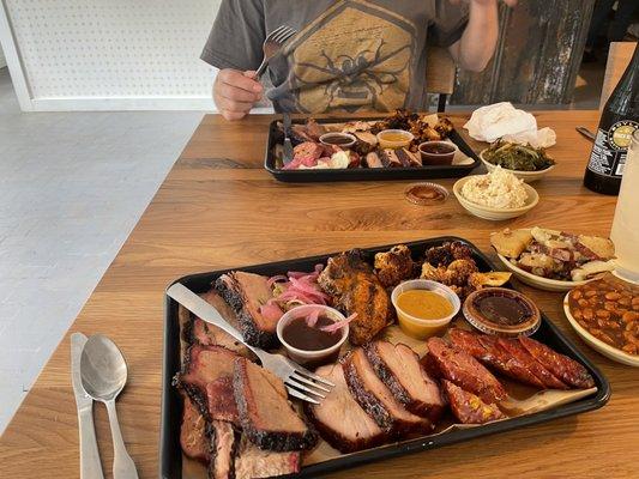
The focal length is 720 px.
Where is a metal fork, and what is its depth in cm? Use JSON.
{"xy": [269, 361], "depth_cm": 67.4}
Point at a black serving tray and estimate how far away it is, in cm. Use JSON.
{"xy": [367, 170], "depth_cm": 99.9}
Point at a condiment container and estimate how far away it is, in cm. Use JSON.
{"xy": [501, 313], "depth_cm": 71.3}
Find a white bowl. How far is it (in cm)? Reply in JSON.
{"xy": [540, 279], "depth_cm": 76.1}
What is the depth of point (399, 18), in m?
1.233
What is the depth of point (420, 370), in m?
0.667
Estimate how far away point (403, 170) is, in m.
1.001
